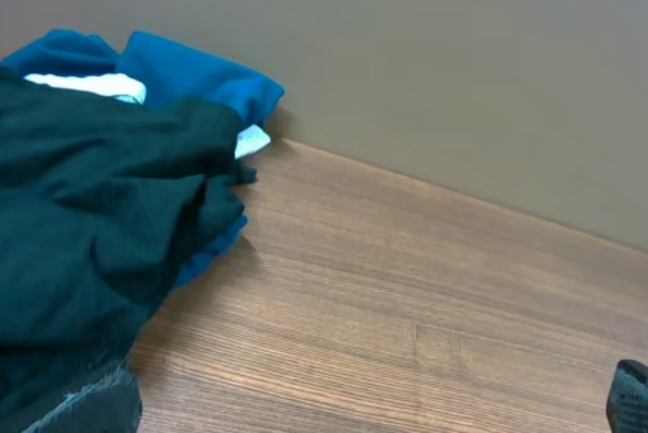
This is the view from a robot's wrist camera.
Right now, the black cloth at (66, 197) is 28.3cm from the gripper tips.
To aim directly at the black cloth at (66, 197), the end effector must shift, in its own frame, down.
